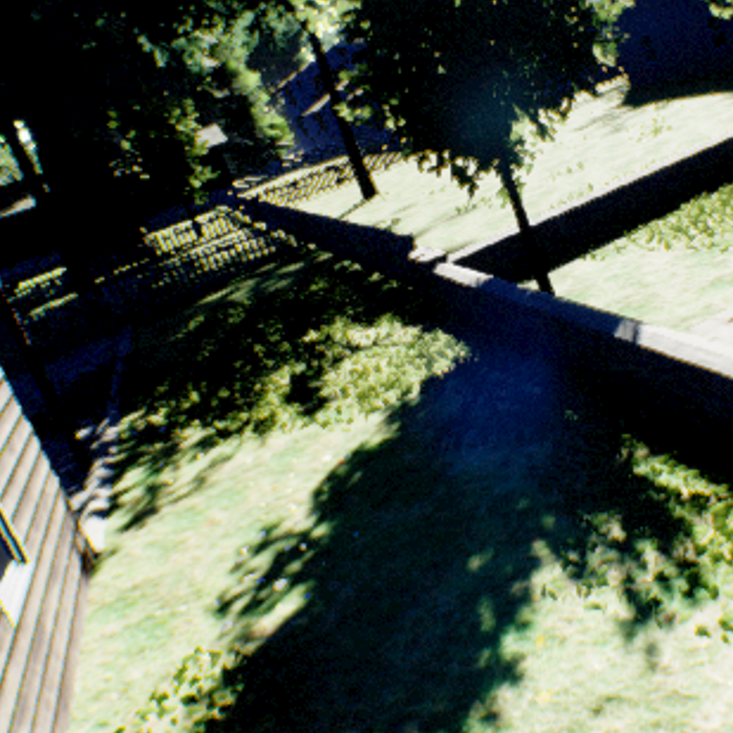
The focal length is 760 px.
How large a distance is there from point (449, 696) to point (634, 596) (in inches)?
56.0

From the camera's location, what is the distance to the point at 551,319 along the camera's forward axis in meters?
9.11

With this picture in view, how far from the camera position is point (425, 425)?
9466 mm

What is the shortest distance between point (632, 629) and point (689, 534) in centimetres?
95

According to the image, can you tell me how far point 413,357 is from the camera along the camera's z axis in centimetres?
1177

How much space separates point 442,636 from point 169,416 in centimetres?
858

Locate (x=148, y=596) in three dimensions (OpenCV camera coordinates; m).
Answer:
(-2.06, 2.18, 8.55)

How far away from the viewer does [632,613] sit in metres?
5.39

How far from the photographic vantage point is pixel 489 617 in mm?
6006

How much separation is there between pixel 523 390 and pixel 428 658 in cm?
395

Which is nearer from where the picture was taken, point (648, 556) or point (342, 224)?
point (648, 556)

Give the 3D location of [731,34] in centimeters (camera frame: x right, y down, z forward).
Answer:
(1548, -1405, 2848)

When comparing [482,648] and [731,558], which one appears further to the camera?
[482,648]

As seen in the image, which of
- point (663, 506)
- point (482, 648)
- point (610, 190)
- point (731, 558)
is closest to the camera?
point (731, 558)

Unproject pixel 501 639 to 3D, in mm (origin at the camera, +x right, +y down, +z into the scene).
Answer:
(1015, 1905, 5758)

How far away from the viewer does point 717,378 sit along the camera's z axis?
20.6ft

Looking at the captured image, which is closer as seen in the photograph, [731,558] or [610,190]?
[731,558]

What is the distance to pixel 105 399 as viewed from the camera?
54.0 feet

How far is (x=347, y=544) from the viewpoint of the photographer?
7.81 metres

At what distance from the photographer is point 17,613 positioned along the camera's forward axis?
6.97 metres

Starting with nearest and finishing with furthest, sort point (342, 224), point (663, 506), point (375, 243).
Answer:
point (663, 506)
point (375, 243)
point (342, 224)

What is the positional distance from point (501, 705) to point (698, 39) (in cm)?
3336

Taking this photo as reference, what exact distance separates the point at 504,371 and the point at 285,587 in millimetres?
3876
